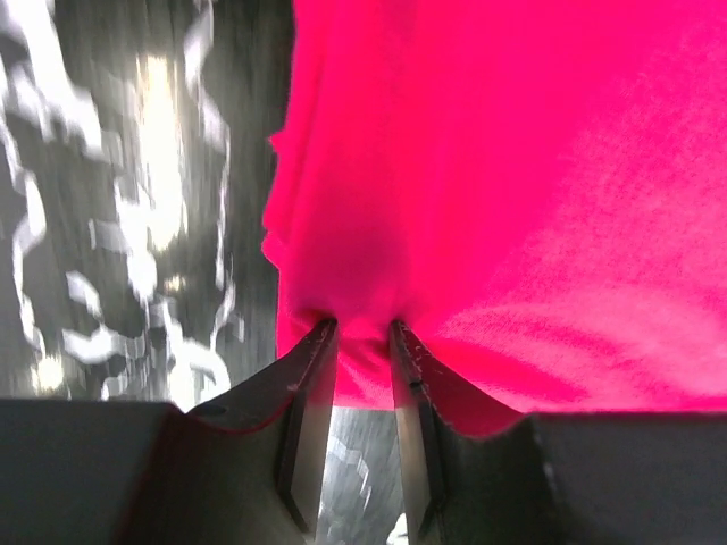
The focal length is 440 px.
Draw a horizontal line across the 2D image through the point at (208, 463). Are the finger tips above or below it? Above
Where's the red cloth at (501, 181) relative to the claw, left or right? Right
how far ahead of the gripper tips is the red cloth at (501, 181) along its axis Around 1.9 centimetres
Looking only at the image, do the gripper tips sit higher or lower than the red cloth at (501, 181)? Lower
